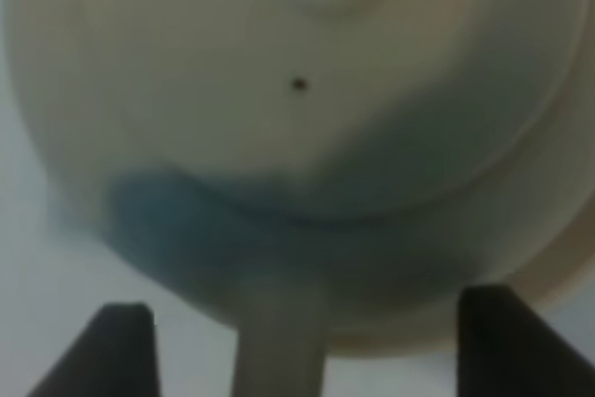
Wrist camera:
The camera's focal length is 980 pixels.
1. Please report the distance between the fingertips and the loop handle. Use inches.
approx. 0.3 in
